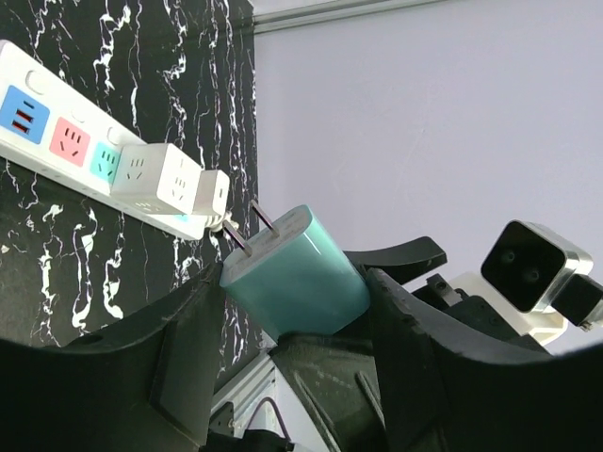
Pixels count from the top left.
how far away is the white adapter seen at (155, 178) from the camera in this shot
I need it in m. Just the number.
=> 0.353
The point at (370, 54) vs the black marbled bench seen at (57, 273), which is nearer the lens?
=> black marbled bench seen at (57, 273)
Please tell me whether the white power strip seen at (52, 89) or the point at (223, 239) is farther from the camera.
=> point at (223, 239)
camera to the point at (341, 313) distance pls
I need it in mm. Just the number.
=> 134
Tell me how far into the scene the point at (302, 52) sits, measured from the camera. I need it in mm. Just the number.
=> 781
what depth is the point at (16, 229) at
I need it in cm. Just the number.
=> 30.9
